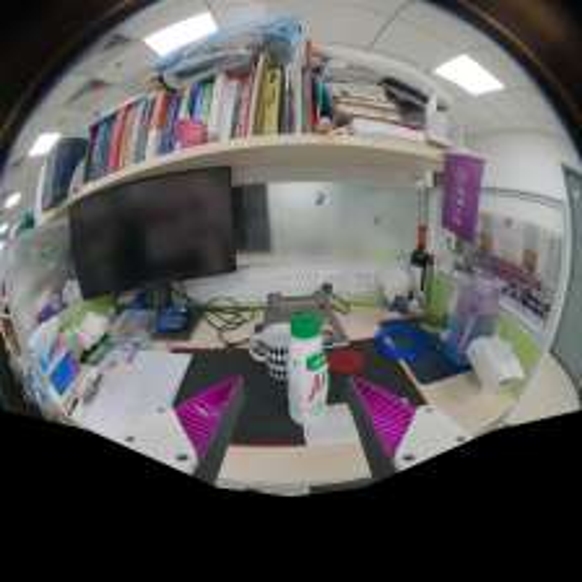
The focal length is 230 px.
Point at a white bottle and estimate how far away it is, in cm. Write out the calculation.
Pixel: (307, 378)
Edges: (289, 370), (328, 370)
Apparent span = 328 - 289 = 39 px
Physical span ~ 5.7 cm
Depth = focal length * physical span / apparent span = 230 * 5.7 / 39 = 33.6 cm
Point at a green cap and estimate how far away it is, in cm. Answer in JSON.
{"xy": [305, 326], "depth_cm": 30.3}
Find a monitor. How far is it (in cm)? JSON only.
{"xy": [170, 227], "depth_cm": 56.4}
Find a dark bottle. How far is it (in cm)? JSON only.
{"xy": [419, 258], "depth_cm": 66.9}
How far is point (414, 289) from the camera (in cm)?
70.9
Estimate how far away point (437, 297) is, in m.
0.584
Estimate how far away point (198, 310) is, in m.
0.765
